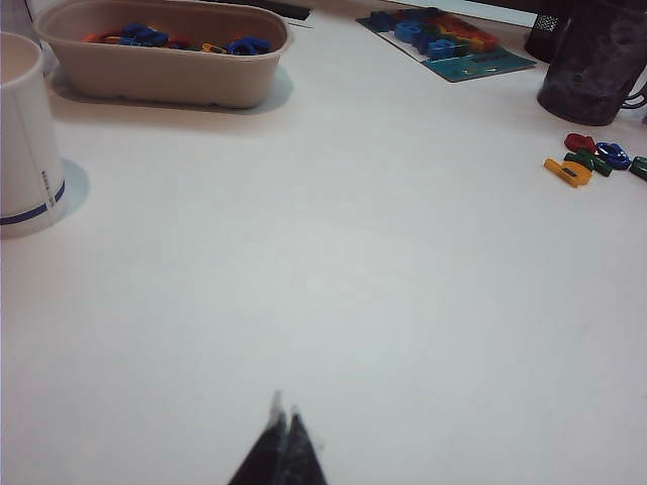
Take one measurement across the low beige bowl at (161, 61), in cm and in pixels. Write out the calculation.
True size ≈ 15.9 cm
Opposite edges: (44, 41), (279, 59)
Size in pixels = √((279 - 44)² + (59 - 41)²) = 236 px
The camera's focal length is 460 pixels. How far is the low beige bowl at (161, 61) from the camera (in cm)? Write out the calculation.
Distance = focal length × true size / size in pixels = 460 × 15.9 / 236 = 31.0 cm
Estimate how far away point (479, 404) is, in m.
0.20
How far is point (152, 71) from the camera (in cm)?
33.2
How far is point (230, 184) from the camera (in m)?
0.30
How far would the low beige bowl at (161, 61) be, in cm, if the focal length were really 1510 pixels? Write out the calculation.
Distance = focal length × true size / size in pixels = 1510 × 15.9 / 236 = 101.7 cm
